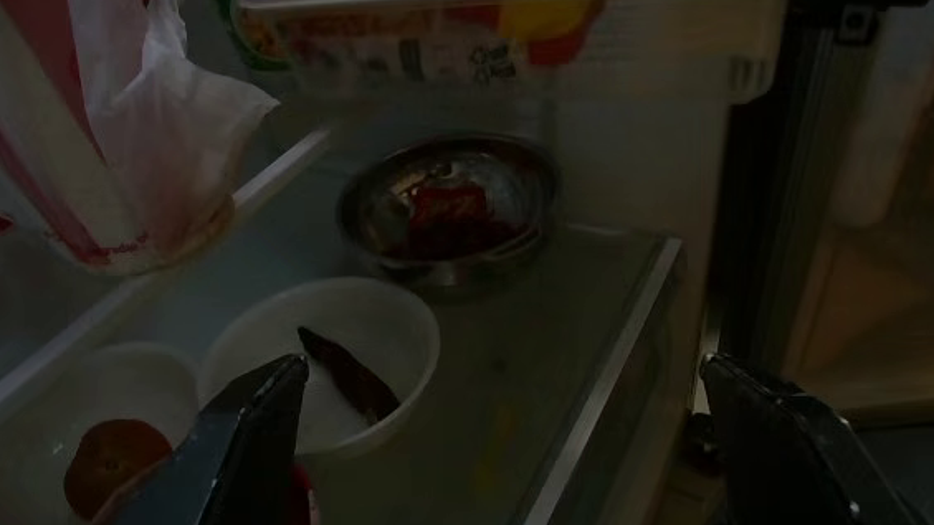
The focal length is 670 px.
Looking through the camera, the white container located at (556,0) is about 234 mm away.
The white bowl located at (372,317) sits 494 mm from the camera.
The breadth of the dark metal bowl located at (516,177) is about 169 mm.
